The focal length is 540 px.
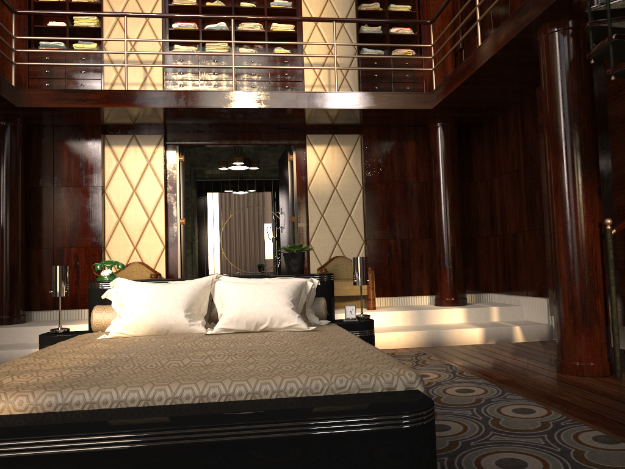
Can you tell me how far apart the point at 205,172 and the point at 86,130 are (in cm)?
226

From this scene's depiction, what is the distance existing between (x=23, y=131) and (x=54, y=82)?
0.75m

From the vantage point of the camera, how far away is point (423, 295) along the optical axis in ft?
18.9

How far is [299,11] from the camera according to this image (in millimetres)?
6029

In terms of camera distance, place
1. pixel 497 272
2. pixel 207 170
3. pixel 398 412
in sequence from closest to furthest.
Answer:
1. pixel 398 412
2. pixel 497 272
3. pixel 207 170

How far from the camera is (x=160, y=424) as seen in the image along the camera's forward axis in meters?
1.31

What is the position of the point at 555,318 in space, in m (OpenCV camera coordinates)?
(1.54, 0.53, 3.42)

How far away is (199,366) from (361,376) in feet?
1.84

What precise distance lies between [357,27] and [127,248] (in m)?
3.50

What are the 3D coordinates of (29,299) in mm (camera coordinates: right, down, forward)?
(-2762, 635, 5284)

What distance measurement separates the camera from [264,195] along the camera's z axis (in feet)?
25.1

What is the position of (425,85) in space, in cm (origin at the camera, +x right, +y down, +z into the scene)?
(127, -168, 609)

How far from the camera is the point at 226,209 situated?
24.9ft

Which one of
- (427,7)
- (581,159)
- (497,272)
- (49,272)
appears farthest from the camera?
(427,7)

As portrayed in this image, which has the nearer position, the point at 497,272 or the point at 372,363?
the point at 372,363

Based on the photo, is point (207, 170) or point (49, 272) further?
point (207, 170)

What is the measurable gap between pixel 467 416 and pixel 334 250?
3.44 meters

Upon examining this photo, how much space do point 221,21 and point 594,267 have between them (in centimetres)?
479

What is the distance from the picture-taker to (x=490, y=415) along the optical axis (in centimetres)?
244

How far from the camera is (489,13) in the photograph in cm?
533

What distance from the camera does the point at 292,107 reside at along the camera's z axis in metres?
5.08

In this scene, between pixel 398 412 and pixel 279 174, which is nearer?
pixel 398 412

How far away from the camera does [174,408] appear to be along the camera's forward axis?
57.3 inches
